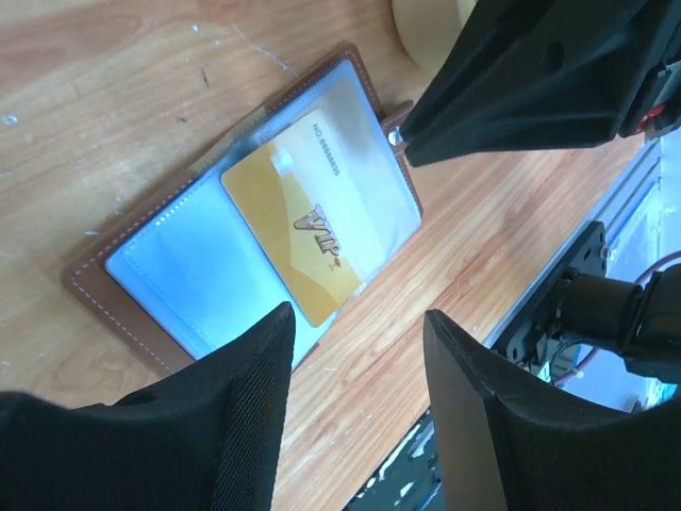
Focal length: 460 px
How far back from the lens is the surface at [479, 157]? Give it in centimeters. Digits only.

30.2

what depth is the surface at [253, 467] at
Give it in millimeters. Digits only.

93

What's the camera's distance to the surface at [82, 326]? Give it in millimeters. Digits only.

163

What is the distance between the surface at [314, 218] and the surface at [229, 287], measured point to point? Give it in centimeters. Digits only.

4.8

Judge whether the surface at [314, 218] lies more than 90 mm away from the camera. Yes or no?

yes

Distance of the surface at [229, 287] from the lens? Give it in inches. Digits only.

7.1

